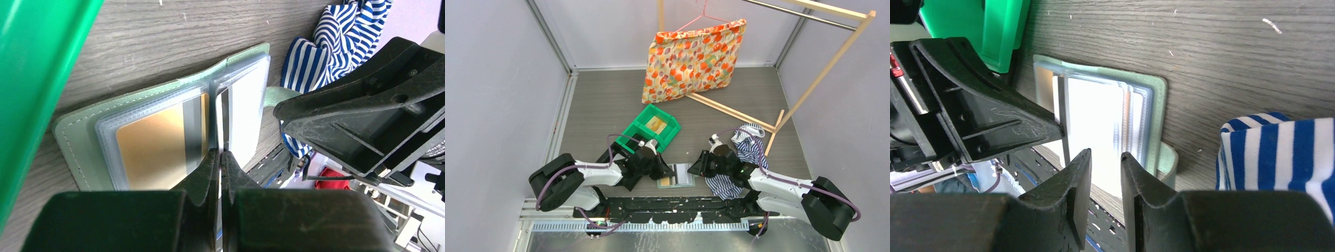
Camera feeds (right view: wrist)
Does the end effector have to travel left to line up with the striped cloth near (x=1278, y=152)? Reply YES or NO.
NO

